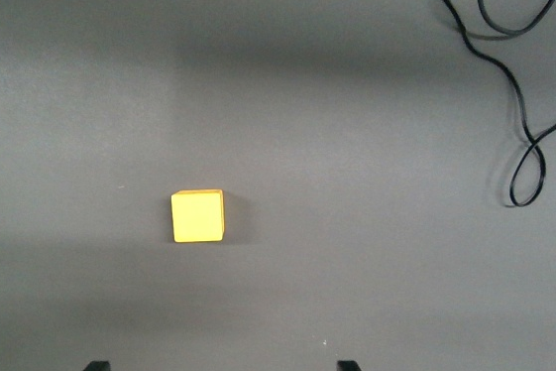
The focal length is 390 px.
Operator: How wide do my fingers need to spread to hold the block seen at (197, 209)?
Robot: 5.2 centimeters
Operator: camera to the block seen at (197, 209) distance pls
Robot: 39.6 centimeters
